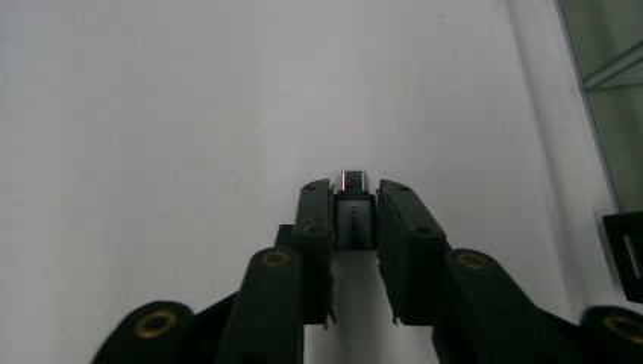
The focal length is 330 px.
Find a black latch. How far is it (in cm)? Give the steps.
Location: (625, 246)
Endpoints: (622, 214), (622, 288)
Apparent size = 288 - 214 = 74 px
Actual size ~ 2.4 cm
Depth = focal length * actual size / apparent size = 330 * 2.4 / 74 = 10.7 cm
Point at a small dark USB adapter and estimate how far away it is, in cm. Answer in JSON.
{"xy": [354, 208], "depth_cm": 8.9}
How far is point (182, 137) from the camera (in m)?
0.119
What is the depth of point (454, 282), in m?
0.061
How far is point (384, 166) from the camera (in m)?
0.116
